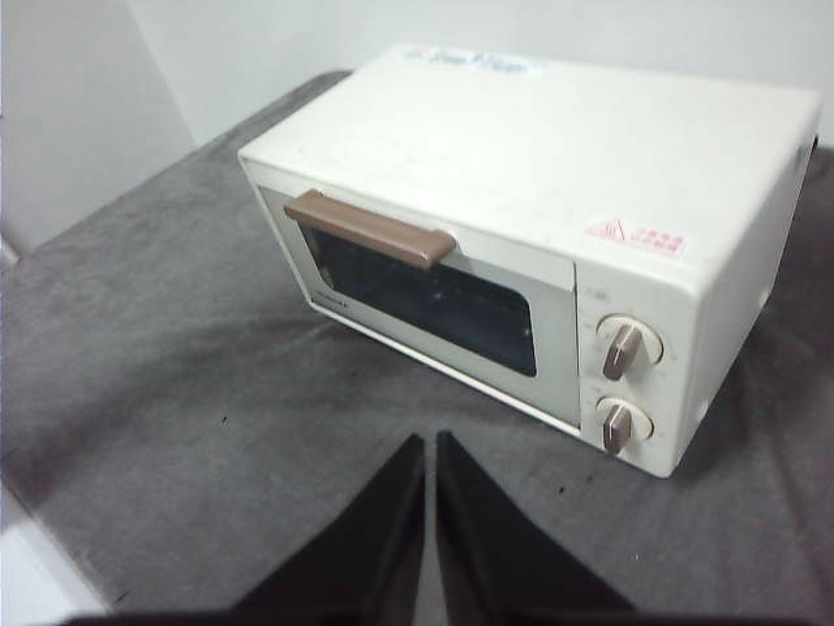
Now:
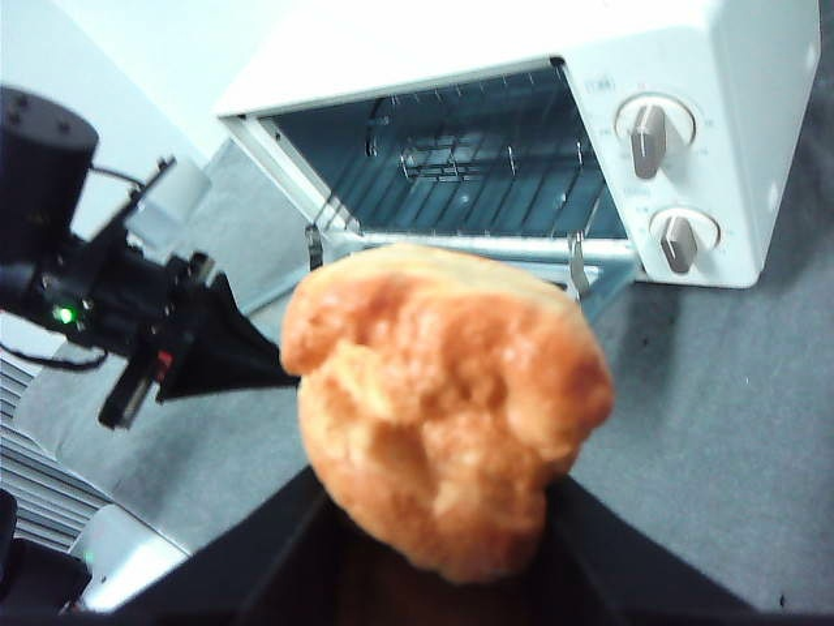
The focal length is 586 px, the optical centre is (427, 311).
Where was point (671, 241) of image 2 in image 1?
[612, 428]
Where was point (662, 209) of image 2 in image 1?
[612, 396]
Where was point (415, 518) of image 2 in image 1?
moved
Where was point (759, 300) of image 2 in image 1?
[664, 487]
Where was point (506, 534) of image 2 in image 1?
moved
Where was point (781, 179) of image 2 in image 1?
[711, 395]
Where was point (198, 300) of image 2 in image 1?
moved
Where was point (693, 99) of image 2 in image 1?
[668, 338]
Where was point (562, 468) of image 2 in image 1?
on the gripper
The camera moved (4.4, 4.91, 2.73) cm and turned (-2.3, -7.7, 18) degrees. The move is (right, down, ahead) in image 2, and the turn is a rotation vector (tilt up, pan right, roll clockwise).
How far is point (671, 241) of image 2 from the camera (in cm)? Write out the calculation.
Same point in image 1: (612, 428)
Lens distortion: small
Without the rotation = (612, 428) rotated by (2.3, 7.7, -18) degrees = (726, 331)
Disparity in y = 331 - 241 = 90 px
Pixels from centre = 331 - 311 = 20 px
Depth = (focal length * move down - pixels from centre * move ahead) / disparity = (586 * 4.91 - 20 * 2.73) / 90 = (2877.26 - 54.6) / 90 = 2822.66 / 90 = 31.4 cm
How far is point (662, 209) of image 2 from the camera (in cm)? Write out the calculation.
Same point in image 1: (612, 396)
Lens distortion: small
Without the rotation = (612, 396) rotated by (2.3, 7.7, -18) degrees = (716, 299)
Disparity in y = 299 - 209 = 90 px
Pixels from centre = 299 - 311 = -12 px
Depth = (focal length * move down - pixels from centre * move ahead) / disparity = (586 * 4.91 - (-12) * 2.73) / 90 = (2877.26 - (-32.76)) / 90 = 2910.02 / 90 = 32.3 cm
